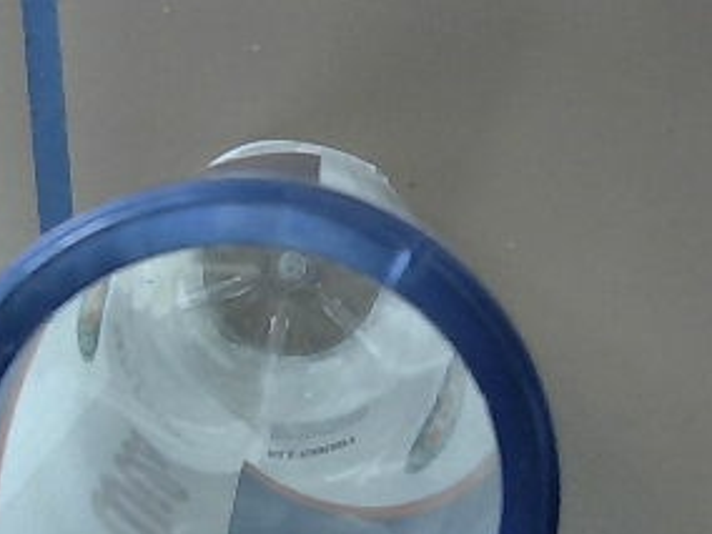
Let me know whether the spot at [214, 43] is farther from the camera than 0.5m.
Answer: no
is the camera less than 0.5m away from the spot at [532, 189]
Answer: yes
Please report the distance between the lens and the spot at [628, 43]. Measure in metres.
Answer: Depth: 0.348m.
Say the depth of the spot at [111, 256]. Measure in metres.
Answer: The camera is 0.188m from the spot at [111, 256].
